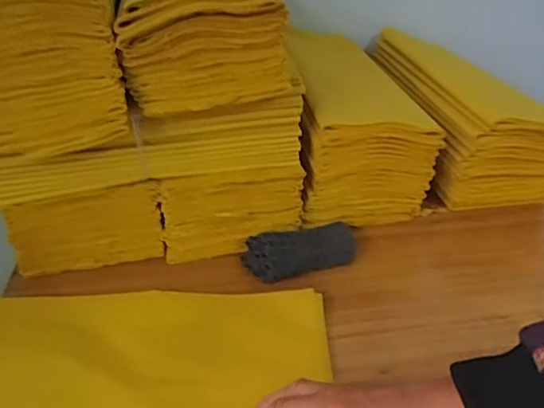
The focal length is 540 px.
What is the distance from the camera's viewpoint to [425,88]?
2.152ft

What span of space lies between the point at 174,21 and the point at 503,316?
1.239 feet

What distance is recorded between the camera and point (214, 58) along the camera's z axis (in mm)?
448

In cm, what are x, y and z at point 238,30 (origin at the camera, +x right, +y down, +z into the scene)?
(-2.7, -14.0, 43.2)

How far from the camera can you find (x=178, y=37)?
1.406ft

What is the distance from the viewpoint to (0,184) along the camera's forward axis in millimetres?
482

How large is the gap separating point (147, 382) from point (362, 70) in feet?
1.438

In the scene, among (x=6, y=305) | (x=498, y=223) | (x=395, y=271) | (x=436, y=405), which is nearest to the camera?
(x=436, y=405)

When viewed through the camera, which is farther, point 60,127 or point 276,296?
point 276,296

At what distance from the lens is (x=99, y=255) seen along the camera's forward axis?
0.538 metres

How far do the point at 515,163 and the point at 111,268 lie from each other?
449mm

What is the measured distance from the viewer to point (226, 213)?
21.22 inches

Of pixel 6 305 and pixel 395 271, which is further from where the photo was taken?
pixel 395 271

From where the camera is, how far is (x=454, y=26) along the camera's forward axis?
725mm

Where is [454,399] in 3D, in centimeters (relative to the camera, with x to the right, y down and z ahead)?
(10.1, 10.8, 29.6)

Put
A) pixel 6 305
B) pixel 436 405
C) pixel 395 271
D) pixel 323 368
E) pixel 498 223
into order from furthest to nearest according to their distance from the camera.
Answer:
1. pixel 498 223
2. pixel 395 271
3. pixel 6 305
4. pixel 323 368
5. pixel 436 405

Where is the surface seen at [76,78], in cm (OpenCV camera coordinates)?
(-15.4, -9.8, 42.0)

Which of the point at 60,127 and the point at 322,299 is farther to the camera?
the point at 322,299

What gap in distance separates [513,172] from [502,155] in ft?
0.096

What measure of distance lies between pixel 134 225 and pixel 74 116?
139mm

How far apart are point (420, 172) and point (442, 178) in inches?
3.03

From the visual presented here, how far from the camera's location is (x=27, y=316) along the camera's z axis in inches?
18.64

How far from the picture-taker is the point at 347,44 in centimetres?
72.6
